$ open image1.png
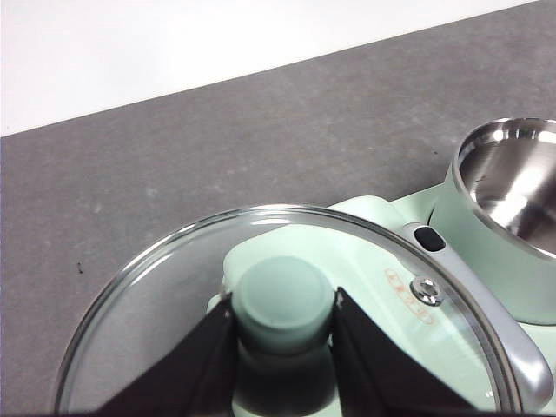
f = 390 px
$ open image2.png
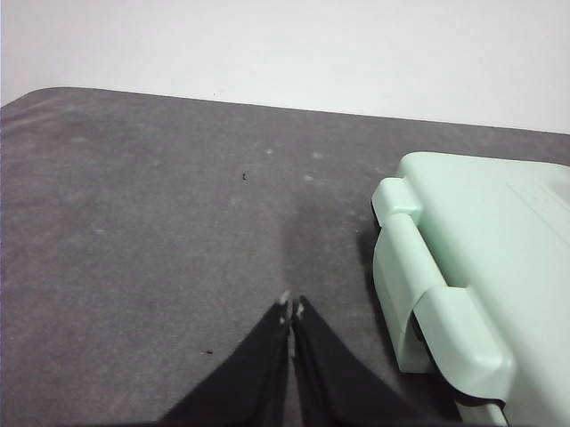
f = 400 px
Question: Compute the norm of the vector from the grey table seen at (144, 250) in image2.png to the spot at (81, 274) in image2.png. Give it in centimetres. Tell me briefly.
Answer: roughly 4.8 centimeters

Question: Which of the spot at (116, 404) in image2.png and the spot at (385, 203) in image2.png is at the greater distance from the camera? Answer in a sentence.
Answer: The farther one is the spot at (385, 203) in image2.png.

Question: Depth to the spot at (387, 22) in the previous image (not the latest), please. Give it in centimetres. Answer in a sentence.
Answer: The camera is 70.9 centimeters from the spot at (387, 22) in the previous image (not the latest).

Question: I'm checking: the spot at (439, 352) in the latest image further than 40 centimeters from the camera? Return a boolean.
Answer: False

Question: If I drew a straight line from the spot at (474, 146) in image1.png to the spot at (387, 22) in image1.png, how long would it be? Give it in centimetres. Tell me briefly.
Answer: 46.4 centimeters

